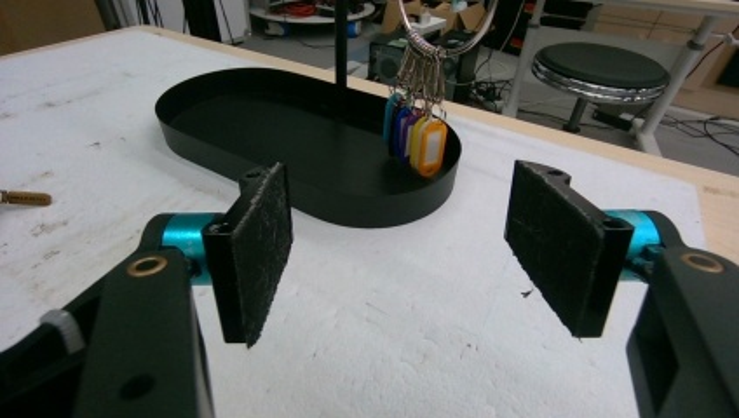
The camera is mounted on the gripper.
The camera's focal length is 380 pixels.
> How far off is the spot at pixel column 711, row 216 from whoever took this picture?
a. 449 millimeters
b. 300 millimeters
b
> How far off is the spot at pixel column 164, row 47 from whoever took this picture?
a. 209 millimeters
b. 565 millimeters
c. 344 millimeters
b
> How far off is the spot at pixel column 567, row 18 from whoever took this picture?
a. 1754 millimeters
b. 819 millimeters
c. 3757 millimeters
a
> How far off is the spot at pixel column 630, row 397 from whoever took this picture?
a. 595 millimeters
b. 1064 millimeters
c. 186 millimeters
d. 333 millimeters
c
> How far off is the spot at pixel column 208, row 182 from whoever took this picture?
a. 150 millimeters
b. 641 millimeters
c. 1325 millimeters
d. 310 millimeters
d
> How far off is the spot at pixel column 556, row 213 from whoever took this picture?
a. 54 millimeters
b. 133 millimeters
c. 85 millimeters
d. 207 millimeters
c
